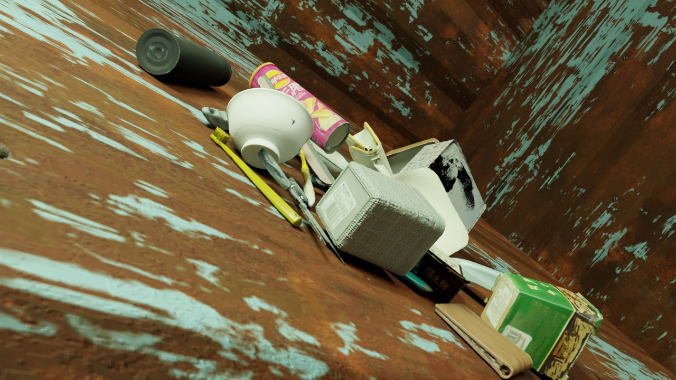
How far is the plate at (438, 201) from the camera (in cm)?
83.0
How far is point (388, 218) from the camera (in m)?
0.525
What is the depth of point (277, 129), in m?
0.743
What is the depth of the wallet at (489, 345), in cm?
59.7
